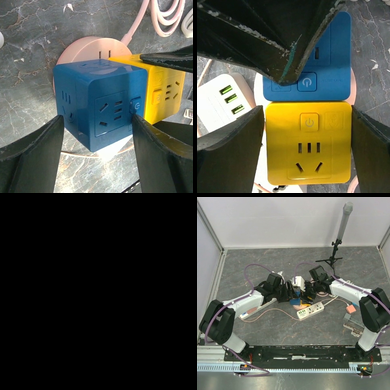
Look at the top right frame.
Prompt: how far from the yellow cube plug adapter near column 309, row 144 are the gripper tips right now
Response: About 29 millimeters.

